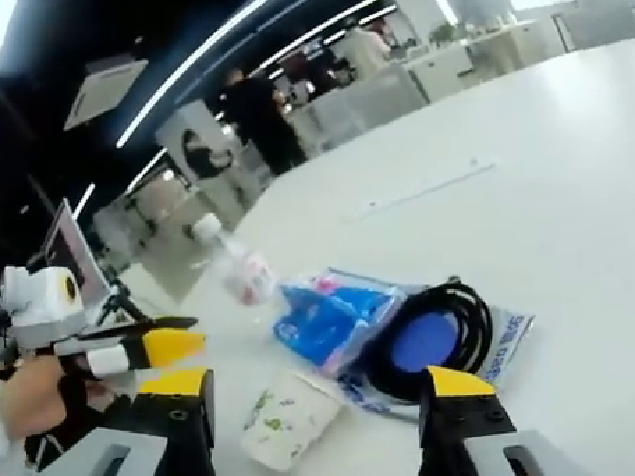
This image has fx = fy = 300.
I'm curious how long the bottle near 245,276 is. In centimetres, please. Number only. 12.2
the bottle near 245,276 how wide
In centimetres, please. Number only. 4.9
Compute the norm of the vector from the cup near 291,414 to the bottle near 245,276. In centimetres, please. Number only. 16.9
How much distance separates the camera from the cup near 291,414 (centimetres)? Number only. 19.6
